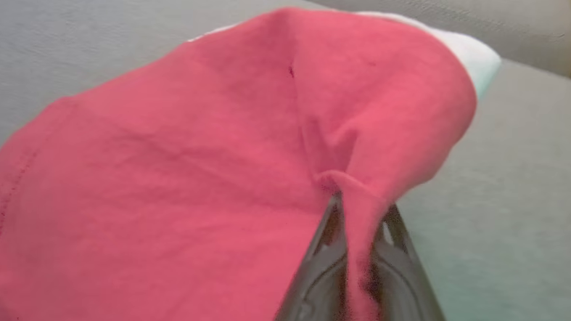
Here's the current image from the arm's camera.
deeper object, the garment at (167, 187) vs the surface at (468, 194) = The surface at (468, 194)
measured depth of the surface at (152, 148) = 13.0 cm
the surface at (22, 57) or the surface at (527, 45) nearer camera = The surface at (22, 57)
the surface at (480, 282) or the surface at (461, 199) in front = The surface at (480, 282)
